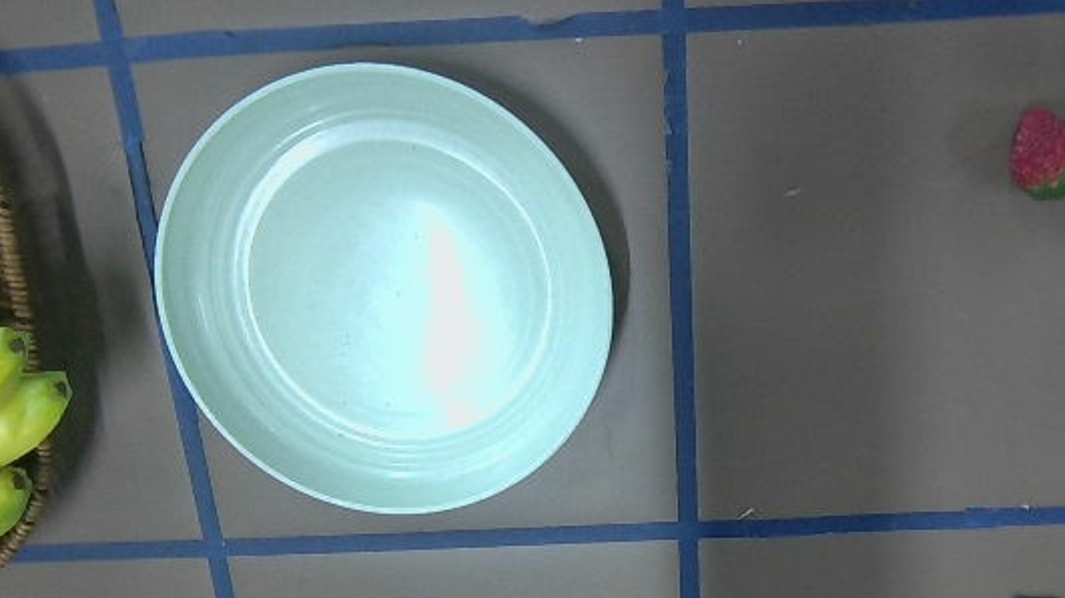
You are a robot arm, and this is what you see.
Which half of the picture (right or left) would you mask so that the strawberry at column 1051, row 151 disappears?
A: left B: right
B: right
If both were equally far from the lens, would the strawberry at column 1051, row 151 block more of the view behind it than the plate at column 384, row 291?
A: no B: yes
A: no
